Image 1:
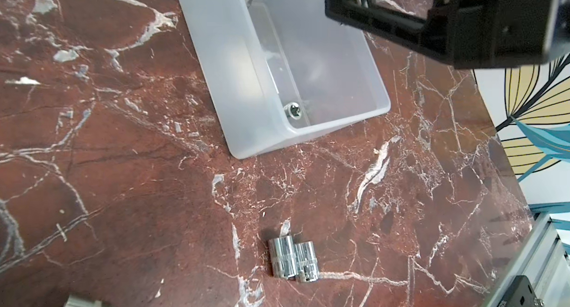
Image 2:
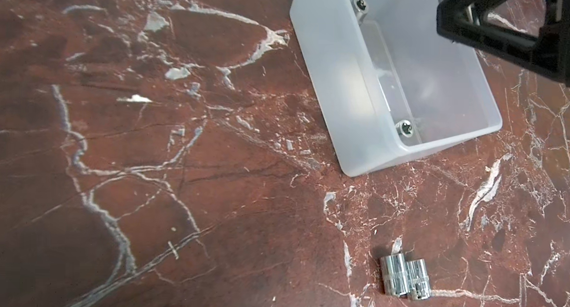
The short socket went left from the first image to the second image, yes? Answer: no
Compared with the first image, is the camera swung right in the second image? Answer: no
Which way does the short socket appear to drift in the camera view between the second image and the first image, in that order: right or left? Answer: left
